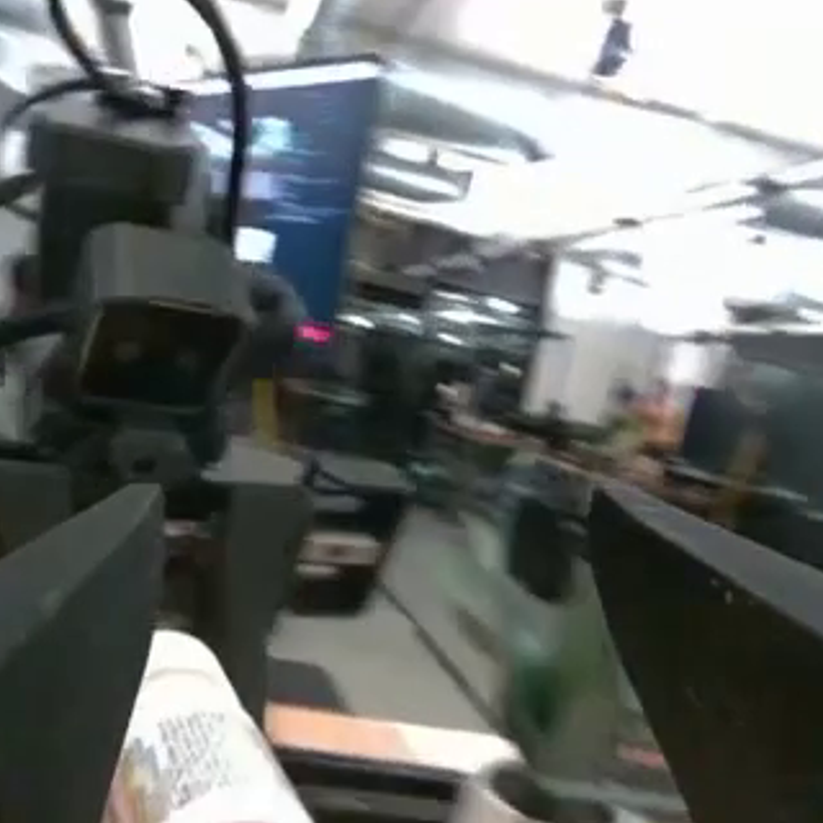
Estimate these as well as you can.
What's the along-axis gap between the gripper tips and the white bottle seen at <201, 780>? Answer in a sentence.
To be level with the white bottle seen at <201, 780>, the gripper must still advance 0.4 inches.
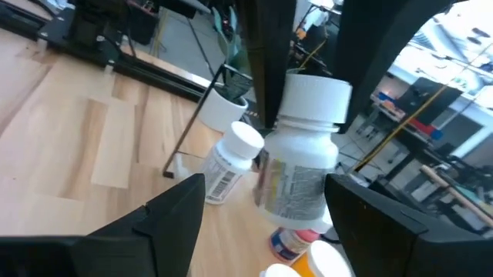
What's the along-axis gap between the gripper tips and the bottle seen at <232, 154>? Answer in a sentence.
To be level with the bottle seen at <232, 154>, the gripper must still advance 5.9 inches.
